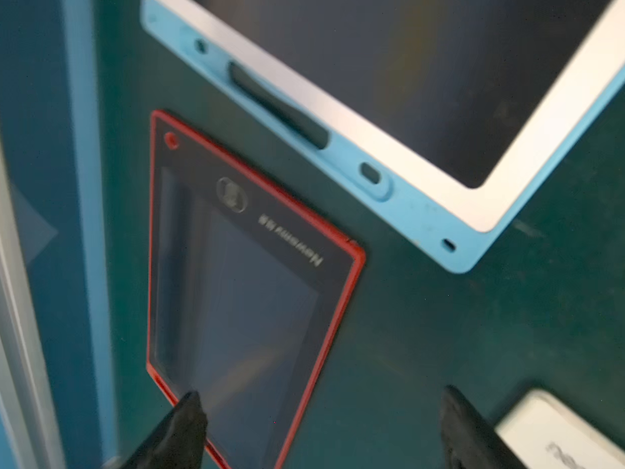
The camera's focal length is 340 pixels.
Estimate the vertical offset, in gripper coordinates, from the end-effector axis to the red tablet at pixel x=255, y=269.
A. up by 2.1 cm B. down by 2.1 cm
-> B
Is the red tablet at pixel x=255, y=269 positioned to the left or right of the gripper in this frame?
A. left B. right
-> A
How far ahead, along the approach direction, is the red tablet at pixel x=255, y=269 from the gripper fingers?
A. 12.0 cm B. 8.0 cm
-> B
